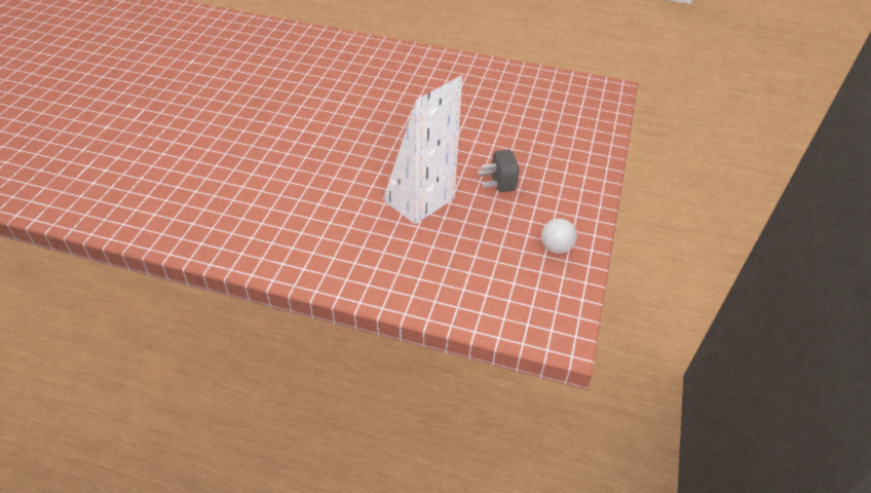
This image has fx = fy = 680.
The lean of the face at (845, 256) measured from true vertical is 0 degrees.
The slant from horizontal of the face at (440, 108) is 90 degrees.
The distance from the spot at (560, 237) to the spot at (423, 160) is 17.4 cm.
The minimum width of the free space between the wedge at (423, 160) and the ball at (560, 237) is 12.3 cm.
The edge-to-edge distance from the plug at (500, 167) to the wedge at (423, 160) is 3.6 cm.
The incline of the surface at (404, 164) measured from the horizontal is 90 degrees.
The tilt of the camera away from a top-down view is 43 degrees.
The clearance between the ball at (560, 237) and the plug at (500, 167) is 7.9 cm.
